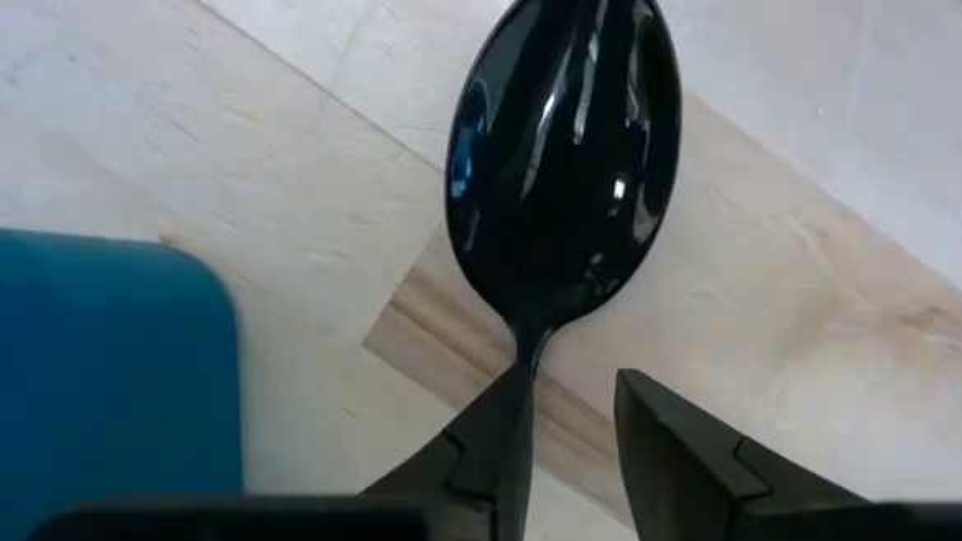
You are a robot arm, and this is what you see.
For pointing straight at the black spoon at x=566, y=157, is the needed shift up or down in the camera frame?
up

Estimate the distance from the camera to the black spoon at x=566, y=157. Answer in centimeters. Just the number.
10.1

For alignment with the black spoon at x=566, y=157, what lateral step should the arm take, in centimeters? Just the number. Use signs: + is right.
-0.3

